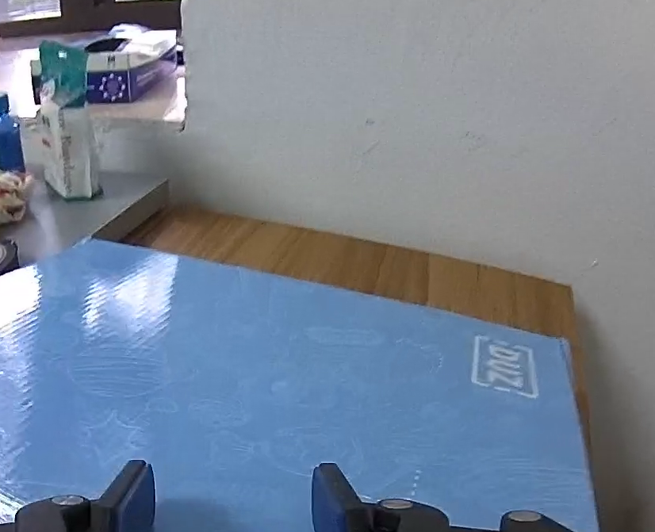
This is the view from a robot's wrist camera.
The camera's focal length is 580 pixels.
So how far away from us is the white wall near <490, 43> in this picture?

It's about 45.0 cm away.

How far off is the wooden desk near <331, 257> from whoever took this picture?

Looks like 51.0 cm.

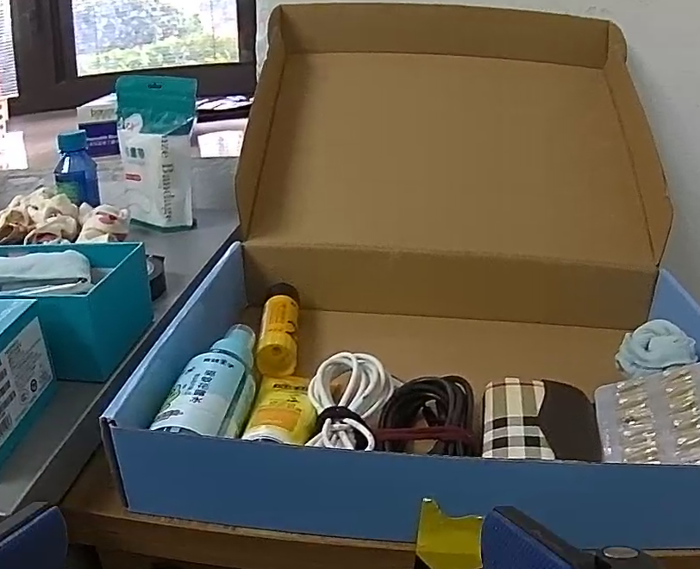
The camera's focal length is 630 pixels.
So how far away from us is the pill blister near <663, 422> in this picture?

It's about 29.2 cm away.

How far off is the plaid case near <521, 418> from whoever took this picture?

Looks like 31.2 cm.

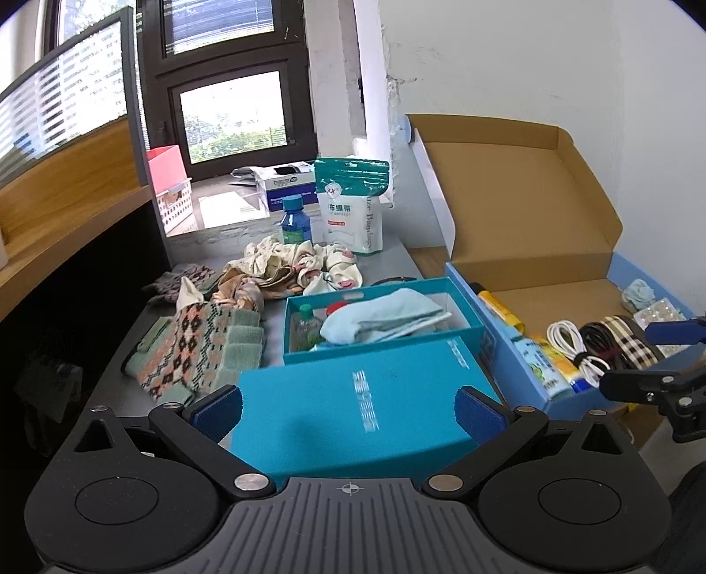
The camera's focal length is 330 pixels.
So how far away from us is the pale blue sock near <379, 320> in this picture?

It's about 26.0 cm away.

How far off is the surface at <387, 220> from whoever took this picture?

Looks like 57.5 cm.

